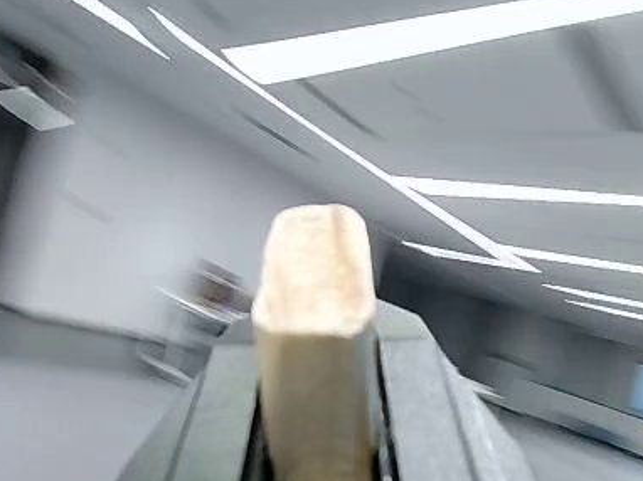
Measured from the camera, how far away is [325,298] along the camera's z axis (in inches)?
2.55

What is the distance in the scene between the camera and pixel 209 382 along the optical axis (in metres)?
0.070

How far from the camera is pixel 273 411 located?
0.207ft

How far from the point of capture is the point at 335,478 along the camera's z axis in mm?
65

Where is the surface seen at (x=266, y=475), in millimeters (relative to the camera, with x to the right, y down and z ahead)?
(-7, 30, 63)

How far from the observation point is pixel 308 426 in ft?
0.208

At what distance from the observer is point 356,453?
0.211 feet

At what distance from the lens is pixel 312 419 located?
6.3cm

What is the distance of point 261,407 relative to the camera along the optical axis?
0.066 meters

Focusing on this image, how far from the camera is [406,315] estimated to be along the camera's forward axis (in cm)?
8.3
